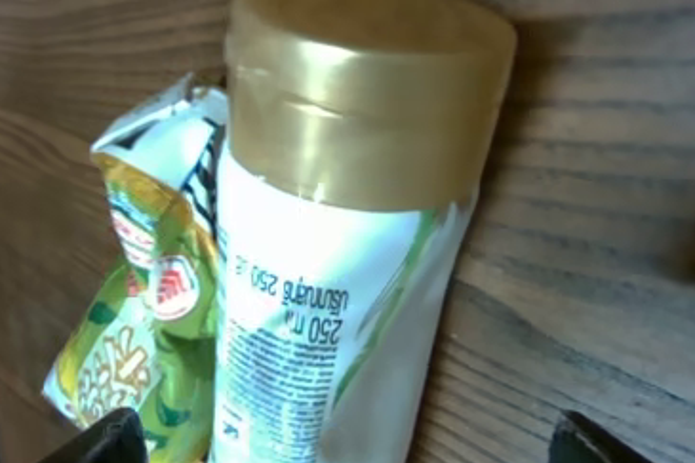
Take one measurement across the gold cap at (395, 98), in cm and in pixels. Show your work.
True size: about 4.5 cm
Opposite edges: (230, 75), (498, 113)
Size in pixels = sqrt((498 - 230)^2 + (113 - 75)^2) = 271 px
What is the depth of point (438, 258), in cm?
11.4
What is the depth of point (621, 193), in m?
0.115
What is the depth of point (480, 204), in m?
0.134
